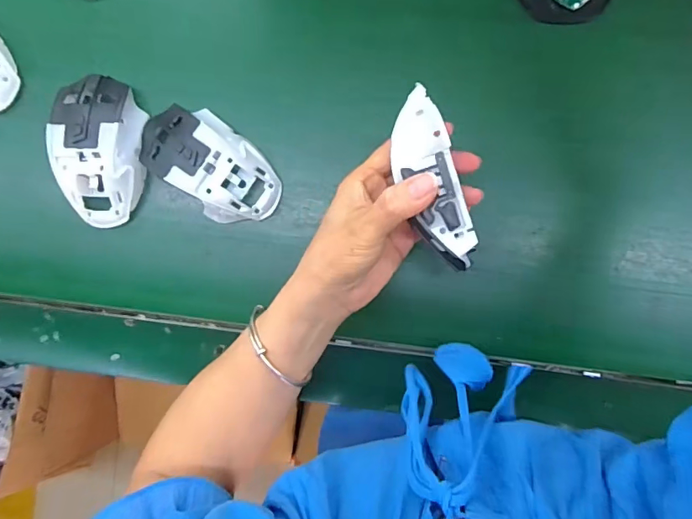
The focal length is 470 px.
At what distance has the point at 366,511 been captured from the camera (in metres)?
0.257

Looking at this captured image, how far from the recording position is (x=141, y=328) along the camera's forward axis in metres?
0.386

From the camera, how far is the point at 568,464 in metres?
0.270

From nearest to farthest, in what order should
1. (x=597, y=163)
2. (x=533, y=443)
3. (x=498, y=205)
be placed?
(x=533, y=443) < (x=597, y=163) < (x=498, y=205)

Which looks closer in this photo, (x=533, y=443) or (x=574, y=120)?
(x=533, y=443)

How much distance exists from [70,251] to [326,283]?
25.3cm

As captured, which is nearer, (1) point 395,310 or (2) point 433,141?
(2) point 433,141

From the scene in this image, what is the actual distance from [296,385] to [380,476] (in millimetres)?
96

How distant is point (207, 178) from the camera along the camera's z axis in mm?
360

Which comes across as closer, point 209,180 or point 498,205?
point 209,180

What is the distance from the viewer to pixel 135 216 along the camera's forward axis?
396 millimetres

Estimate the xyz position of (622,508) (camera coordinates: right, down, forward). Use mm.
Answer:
(136, 122, 230)

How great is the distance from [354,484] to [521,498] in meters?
0.094

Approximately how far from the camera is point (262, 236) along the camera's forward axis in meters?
0.389

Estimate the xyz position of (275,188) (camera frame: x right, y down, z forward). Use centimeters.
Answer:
(-5.7, -5.8, 38.2)

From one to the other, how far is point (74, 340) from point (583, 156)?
0.462 metres

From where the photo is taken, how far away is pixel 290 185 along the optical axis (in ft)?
1.289

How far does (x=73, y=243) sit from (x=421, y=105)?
1.048 feet

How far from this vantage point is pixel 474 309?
458mm

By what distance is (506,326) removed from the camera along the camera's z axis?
447 millimetres

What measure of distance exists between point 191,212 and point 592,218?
343 mm

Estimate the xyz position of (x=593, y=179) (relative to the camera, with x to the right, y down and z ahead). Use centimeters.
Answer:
(21.4, -6.9, 40.6)

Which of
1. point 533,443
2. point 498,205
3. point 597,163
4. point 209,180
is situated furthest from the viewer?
point 498,205
